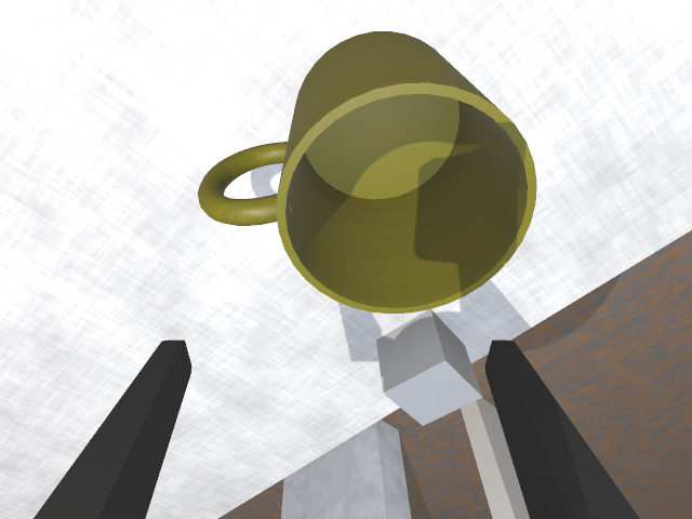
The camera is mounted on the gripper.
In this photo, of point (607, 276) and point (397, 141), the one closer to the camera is point (397, 141).
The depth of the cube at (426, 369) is 266 millimeters.
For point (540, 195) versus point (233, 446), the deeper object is point (233, 446).
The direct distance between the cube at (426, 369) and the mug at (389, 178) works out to 116 millimeters.
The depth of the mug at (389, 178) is 238 millimeters.
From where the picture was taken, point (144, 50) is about 201 millimeters away.
